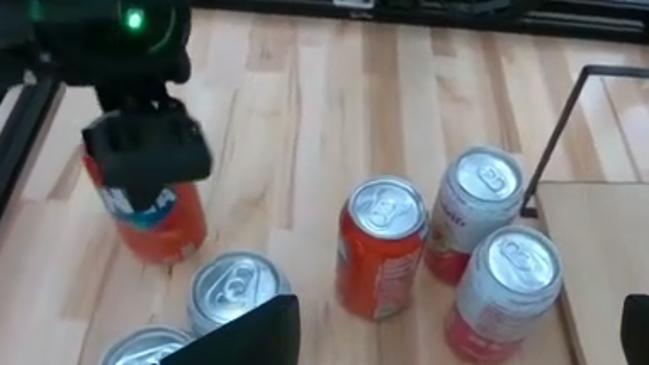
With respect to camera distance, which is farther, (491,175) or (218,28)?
(218,28)

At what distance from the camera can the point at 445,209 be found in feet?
1.372

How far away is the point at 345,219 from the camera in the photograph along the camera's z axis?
1.266 feet

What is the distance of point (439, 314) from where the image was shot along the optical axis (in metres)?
0.462

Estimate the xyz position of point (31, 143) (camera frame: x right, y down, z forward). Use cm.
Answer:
(-27.8, -3.6, 58.4)

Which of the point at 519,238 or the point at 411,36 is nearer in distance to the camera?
the point at 519,238

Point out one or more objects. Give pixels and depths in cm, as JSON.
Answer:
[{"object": "can", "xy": [155, 223], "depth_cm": 45.0}]

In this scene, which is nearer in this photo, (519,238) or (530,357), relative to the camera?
(519,238)

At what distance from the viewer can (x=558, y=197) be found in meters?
0.493

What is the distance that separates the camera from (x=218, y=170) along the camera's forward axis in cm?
57.1

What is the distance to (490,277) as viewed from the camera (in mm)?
351

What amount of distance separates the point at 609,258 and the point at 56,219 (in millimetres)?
489

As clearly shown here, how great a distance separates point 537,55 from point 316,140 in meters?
0.344

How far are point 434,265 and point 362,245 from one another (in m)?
0.126

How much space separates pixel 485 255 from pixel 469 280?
0.022 metres

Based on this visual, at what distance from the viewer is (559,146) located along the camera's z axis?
603 millimetres

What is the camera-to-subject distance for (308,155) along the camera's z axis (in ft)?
1.929

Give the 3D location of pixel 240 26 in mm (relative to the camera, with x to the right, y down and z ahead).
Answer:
(-102, -197, 739)
